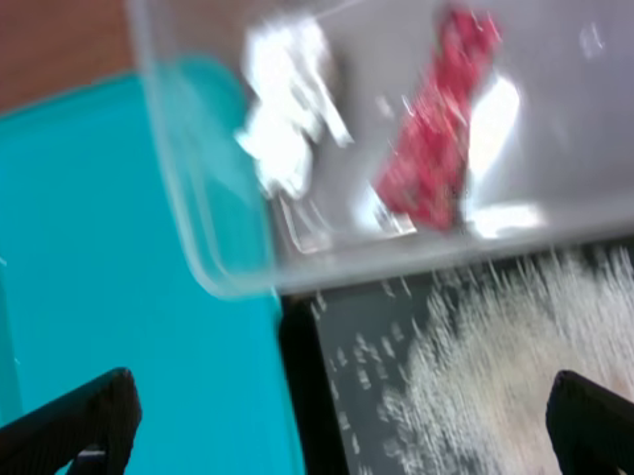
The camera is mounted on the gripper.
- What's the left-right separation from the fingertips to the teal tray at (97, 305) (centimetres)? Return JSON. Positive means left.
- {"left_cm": 21.1}
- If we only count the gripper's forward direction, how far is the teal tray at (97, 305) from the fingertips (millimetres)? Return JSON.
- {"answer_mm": 234}
